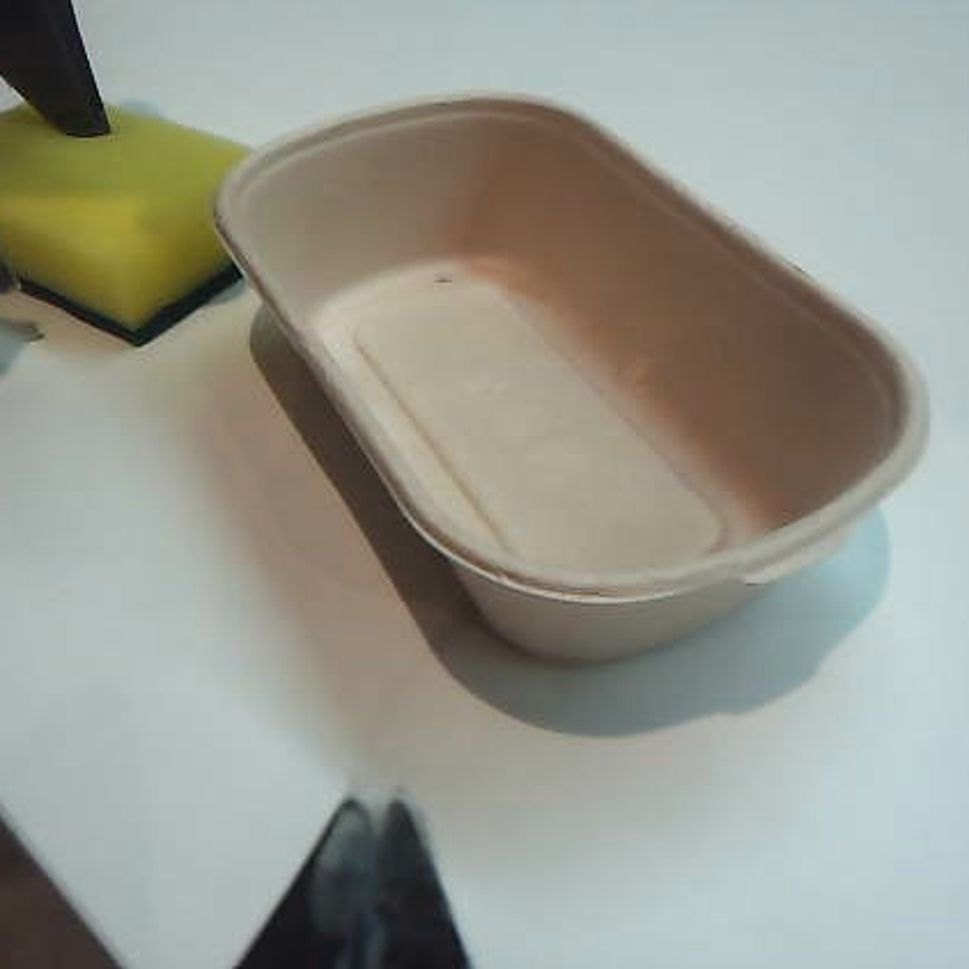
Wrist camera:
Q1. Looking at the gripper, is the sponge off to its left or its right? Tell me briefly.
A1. The side of the gripper that the sponge is on is the left.

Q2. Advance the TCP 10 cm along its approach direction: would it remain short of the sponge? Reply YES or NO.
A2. YES

